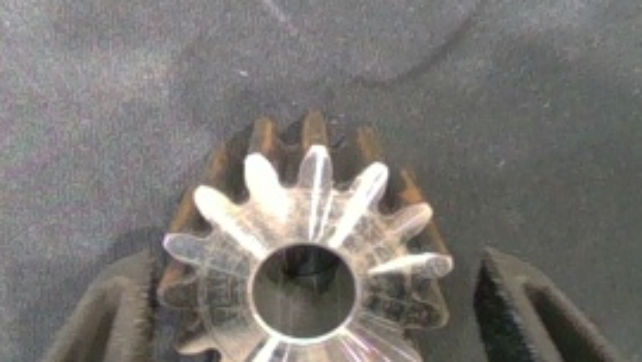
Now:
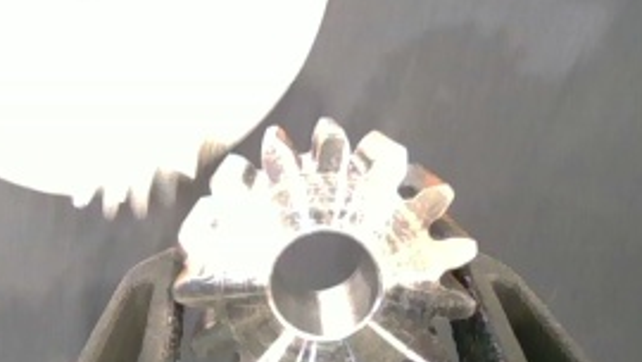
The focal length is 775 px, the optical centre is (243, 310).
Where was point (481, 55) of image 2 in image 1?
out of view
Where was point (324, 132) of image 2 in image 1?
moved
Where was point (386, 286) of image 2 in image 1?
moved
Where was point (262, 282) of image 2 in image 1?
moved
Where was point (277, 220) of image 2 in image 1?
moved
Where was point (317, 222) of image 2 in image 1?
moved
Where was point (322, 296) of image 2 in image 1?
moved
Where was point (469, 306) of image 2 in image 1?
on the gripper
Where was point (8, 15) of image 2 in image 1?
out of view
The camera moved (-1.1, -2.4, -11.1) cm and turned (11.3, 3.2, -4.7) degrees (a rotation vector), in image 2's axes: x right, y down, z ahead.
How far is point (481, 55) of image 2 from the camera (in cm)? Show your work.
Same point in image 1: out of view, so can't triangulate
Depth by eye ≈ 21.6 cm
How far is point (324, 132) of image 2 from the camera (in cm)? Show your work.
Same point in image 1: it moved, so can't triangulate
Depth by eye ≈ 10.6 cm
